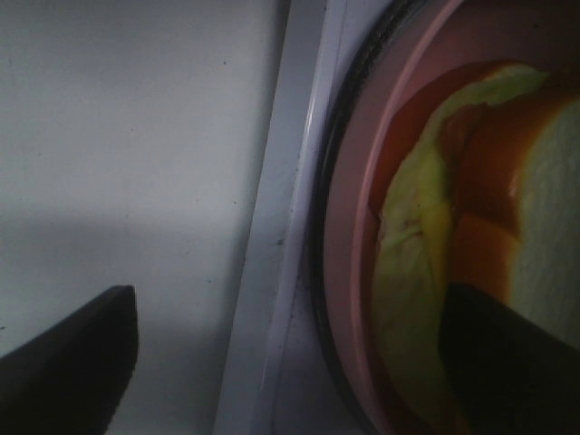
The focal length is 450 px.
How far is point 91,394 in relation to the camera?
94mm

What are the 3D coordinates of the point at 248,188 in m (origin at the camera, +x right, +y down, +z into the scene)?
(-0.019, -0.005, 0.209)

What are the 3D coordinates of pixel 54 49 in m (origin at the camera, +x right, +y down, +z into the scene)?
(-0.084, -0.054, 0.164)

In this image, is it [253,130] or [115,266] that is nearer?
[115,266]

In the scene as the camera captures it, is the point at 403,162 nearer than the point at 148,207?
Yes

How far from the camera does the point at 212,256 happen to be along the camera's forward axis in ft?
0.67

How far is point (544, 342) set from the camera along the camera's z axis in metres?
0.09

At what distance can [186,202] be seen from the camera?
19.5 cm

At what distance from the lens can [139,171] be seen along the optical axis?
7.21 inches

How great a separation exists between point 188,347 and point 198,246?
0.04m

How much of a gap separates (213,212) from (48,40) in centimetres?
9.0

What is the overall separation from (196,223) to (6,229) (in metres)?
0.07

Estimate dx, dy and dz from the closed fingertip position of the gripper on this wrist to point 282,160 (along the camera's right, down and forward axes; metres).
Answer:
(-0.003, -0.046, 0.050)

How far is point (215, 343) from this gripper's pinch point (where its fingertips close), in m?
0.10

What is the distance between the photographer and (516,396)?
0.09 meters

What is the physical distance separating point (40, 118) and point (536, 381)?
6.62 inches

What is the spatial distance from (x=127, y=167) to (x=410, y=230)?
0.11 meters

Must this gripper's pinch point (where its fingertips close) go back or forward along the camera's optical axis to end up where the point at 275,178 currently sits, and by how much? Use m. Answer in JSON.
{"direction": "forward", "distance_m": 0.053}

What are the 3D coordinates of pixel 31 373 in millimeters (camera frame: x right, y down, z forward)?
(-43, 29, 76)

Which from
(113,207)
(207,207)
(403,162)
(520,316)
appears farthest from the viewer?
(207,207)

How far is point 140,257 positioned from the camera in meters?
0.19

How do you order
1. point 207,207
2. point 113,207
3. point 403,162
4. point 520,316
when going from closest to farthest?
point 520,316 < point 403,162 < point 113,207 < point 207,207

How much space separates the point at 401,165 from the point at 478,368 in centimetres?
7.4

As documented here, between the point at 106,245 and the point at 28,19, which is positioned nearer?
the point at 28,19

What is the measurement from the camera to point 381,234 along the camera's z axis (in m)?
0.16

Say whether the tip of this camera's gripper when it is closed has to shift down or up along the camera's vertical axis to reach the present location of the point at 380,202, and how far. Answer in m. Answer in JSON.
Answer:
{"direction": "up", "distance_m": 0.030}

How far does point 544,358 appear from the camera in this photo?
0.08m
